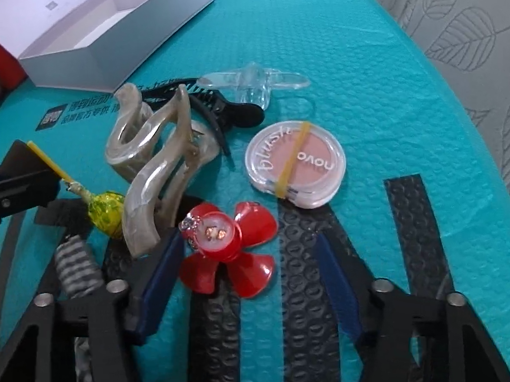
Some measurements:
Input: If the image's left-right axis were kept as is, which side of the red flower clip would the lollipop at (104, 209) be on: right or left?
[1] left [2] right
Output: 1
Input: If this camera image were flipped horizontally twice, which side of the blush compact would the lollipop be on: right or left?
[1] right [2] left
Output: 2
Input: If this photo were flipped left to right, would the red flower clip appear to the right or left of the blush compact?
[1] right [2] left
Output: 1
